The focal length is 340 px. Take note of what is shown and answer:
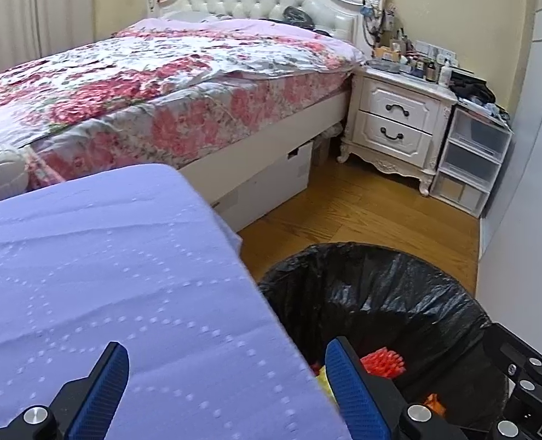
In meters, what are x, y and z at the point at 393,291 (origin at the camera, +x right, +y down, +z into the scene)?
(0.142, 0.078, 0.361)

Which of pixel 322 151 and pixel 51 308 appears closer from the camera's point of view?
pixel 51 308

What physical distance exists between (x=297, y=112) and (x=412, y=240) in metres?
0.710

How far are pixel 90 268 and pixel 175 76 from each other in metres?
0.652

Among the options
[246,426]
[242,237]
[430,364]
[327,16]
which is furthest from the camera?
[327,16]

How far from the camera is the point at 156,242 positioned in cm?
23.8

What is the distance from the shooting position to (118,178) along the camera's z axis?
0.319 meters

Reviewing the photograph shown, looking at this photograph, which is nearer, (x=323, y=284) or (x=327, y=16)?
(x=323, y=284)

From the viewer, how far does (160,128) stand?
690 mm

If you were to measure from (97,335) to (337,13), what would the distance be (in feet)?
7.046

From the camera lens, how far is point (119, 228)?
249mm

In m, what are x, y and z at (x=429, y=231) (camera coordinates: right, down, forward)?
(0.734, 0.035, 1.430)

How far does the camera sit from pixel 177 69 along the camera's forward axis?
79.1 centimetres

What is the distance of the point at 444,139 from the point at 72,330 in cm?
177.7

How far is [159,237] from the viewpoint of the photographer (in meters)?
0.242

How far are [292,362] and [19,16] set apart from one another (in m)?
3.099

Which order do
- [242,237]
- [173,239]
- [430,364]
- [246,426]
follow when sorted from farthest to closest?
[242,237] > [430,364] > [173,239] > [246,426]

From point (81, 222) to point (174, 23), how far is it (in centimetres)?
217.4

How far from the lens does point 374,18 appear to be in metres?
1.648

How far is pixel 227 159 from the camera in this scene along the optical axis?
0.969 metres

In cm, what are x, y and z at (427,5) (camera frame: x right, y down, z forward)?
(95.5, -127.5, 151.9)

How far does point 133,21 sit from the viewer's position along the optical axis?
256.4 cm

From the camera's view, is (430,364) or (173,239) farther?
(430,364)
